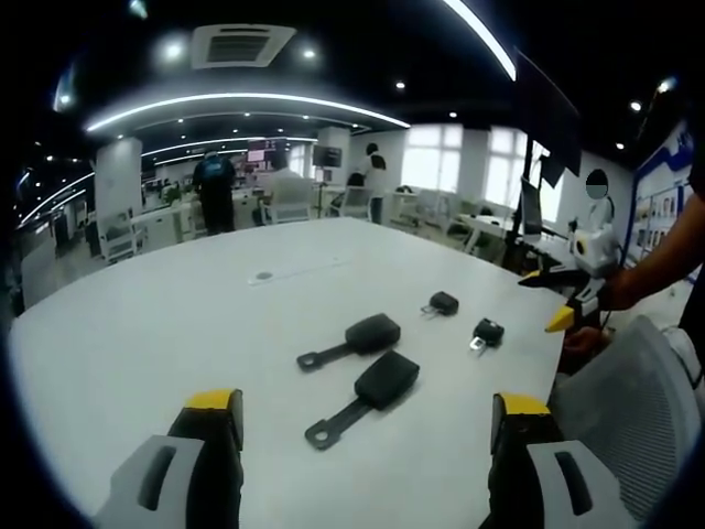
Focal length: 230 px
If I'm looking through this camera, how far away is point (164, 230)?

I'd say 78.1 in.

How far is point (451, 433) from where the picture was taken?

I'd say 8.1 in.

Where along the depth axis is point (475, 330), counting from the camera?

14.4 in or so.

Is it point (402, 177) or point (383, 261) that's closer to the camera?

Point (383, 261).

Compute the depth of point (331, 395) in camera coordinates.

Maybe 9.9 in.

Could you estimate how far point (468, 388) is from the camera?

About 10.5 in.

